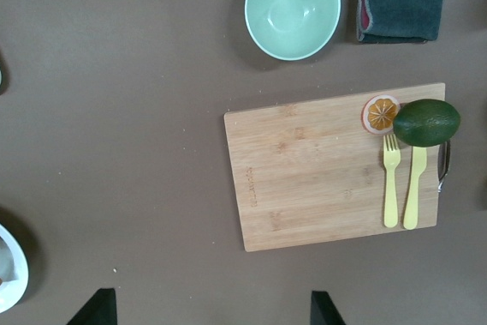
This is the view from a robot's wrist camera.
### 9.1in forward along the gripper axis — would that still leave it short of the pale wooden cutting board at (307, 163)? Answer in JSON.
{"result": true}

### How far does the pale wooden cutting board sit to either side of the jaws? (Unit: inches) Answer in JSON. Count right as positive.
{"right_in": 4.8}

### Estimate the straight-line distance from the gripper tips to the slice at (382, 108). (Unit: inches) Answer in JSON.
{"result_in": 16.7}

